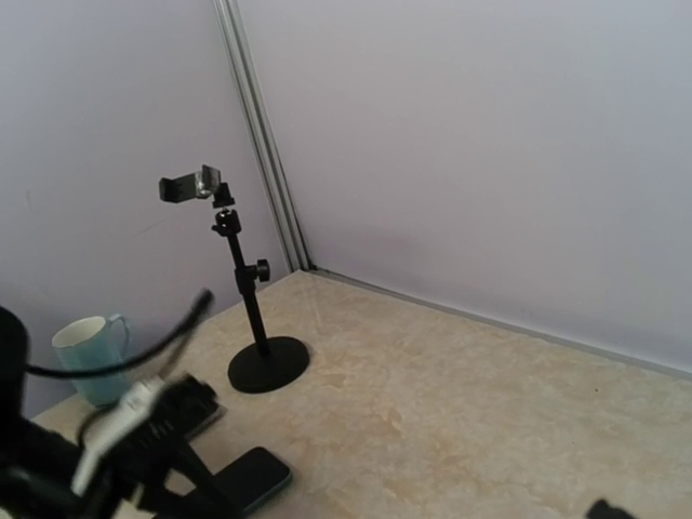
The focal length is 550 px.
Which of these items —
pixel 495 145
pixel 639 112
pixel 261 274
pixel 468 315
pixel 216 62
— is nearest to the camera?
pixel 639 112

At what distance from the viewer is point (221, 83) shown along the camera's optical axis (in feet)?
3.04

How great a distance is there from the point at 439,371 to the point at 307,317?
269 mm

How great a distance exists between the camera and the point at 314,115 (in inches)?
34.10

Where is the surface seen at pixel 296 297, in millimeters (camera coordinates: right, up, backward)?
(-74, -64, -923)

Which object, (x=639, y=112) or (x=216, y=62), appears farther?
(x=216, y=62)

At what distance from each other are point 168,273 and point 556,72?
2.239ft

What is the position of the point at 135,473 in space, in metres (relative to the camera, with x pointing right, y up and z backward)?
(-0.123, -0.128, -0.308)

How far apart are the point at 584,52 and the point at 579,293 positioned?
280mm

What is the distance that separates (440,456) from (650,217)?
32.0 centimetres

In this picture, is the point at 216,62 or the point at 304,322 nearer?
the point at 304,322

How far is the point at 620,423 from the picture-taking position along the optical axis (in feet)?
1.61

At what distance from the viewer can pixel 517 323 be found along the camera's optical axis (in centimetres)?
72.4

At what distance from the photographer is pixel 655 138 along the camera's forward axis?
478mm

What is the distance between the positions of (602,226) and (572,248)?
2.05 inches

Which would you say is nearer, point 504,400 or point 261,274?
point 504,400

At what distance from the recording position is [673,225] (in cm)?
50.0

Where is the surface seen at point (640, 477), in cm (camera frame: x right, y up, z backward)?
(26.2, -19.0, -42.8)

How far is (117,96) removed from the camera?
811 mm

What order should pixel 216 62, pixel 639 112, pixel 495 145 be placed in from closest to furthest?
pixel 639 112 → pixel 495 145 → pixel 216 62

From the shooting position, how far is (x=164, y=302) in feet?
3.03

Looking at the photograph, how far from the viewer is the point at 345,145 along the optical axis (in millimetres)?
839

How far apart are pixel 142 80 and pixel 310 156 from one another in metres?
0.30
